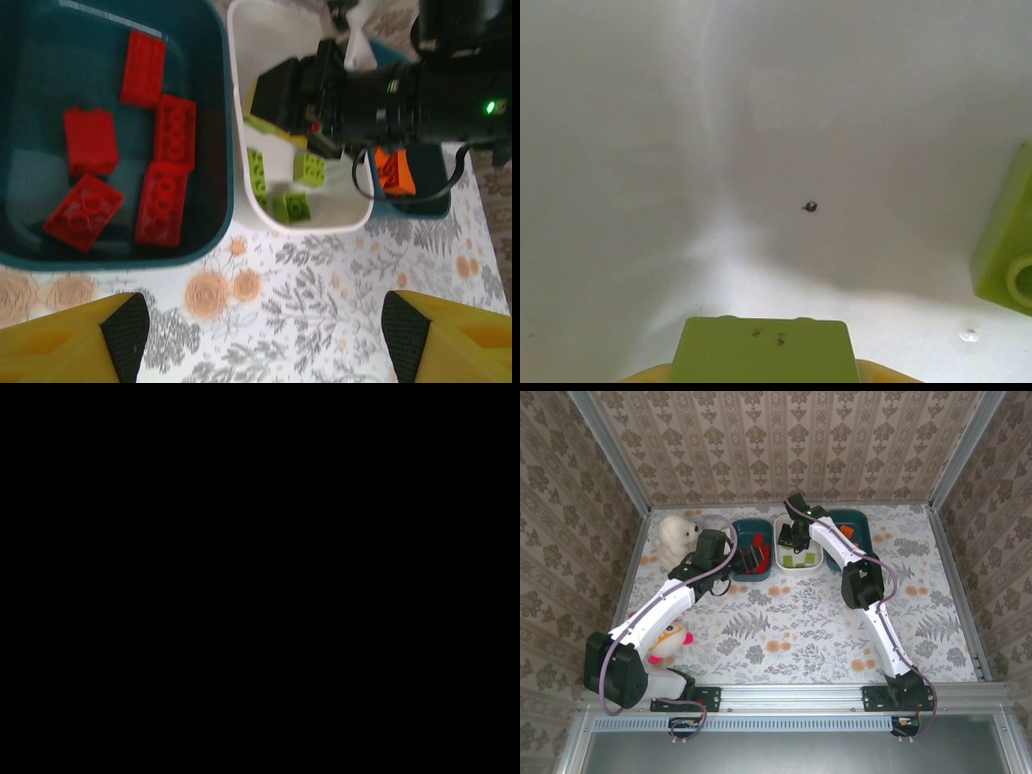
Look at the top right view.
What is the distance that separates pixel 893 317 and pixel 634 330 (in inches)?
2.57

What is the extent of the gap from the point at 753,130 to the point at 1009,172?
0.062 m

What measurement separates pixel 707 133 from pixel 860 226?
0.156 feet

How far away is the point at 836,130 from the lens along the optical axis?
0.110 meters

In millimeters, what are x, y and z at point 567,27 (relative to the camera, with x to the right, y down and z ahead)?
(-43, -34, 91)

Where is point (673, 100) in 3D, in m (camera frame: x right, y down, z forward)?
(-0.027, -0.023, 0.114)

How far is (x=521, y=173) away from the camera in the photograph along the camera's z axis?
0.083 m

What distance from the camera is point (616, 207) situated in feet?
0.338

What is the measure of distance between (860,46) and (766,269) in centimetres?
6.2

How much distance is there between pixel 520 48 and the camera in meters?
0.083

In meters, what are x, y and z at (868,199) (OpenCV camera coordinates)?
(0.023, 0.002, 0.110)

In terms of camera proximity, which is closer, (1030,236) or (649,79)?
(1030,236)

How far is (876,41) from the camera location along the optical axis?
104 mm

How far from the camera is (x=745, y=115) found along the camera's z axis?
0.385 ft

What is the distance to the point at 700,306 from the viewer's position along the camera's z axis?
0.122m

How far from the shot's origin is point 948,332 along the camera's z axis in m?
0.107

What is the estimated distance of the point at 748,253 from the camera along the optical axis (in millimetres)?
122

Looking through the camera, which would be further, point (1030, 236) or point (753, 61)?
point (753, 61)

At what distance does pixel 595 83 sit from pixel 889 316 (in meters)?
0.091

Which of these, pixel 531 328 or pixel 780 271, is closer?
pixel 531 328

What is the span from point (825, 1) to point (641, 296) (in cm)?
8.5
